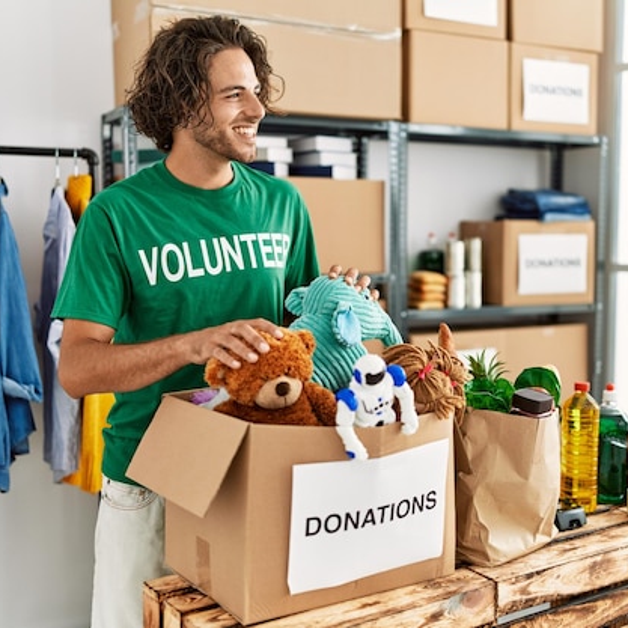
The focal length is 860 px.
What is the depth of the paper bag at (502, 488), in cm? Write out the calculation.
Edge pixels: (497, 411), (497, 566)
True size ≈ 23.1 cm
Apparent size = 566 - 411 = 155 px
Distance from the camera = focal length × true size / apparent size = 860 × 23.1 / 155 = 128.2 cm
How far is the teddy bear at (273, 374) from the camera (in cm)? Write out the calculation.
Edge pixels: (213, 407), (336, 407)
True size ≈ 15.9 cm
Apparent size = 336 - 213 = 123 px
Distance from the camera = focal length × true size / apparent size = 860 × 15.9 / 123 = 111.2 cm
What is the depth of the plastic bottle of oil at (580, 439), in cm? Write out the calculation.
Edge pixels: (581, 381), (577, 506)
True size ≈ 22.8 cm
Apparent size = √((581 - 577)² + (506 - 381)²) = 125 px
Distance from the camera = focal length × true size / apparent size = 860 × 22.8 / 125 = 156.9 cm
